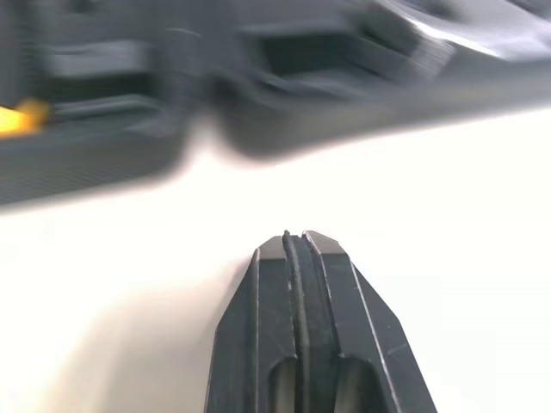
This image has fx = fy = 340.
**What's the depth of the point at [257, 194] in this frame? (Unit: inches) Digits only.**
4.0

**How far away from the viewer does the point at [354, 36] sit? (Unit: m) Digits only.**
0.115

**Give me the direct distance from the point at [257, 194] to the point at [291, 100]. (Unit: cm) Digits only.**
2.9

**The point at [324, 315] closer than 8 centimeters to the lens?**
Yes.

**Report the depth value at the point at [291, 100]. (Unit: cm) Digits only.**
9.0

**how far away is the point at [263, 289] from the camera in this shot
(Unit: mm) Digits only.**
65

